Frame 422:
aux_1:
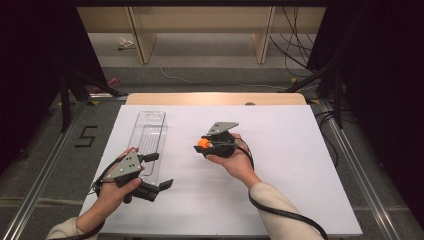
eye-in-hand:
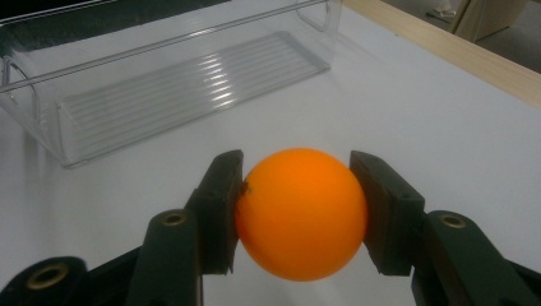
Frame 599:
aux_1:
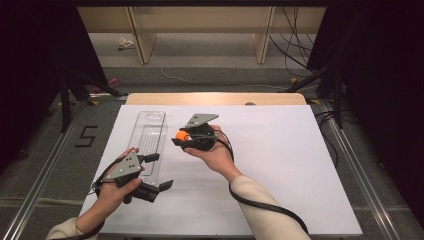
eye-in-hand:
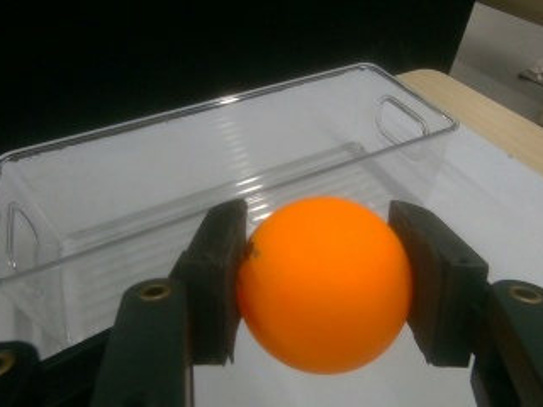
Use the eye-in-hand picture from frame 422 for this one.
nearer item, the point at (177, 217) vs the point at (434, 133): the point at (177, 217)
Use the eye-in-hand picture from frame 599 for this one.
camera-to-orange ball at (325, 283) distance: 64 mm
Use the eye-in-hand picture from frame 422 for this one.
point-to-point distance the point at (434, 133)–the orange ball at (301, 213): 204 mm
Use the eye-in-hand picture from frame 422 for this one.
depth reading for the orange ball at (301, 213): 66 mm
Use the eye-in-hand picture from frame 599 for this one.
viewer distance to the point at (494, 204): 272 mm
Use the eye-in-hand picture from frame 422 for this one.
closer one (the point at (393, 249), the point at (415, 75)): the point at (393, 249)
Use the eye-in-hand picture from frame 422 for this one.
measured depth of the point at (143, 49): 177 mm
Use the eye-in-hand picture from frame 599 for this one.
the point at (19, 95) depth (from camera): 874 mm
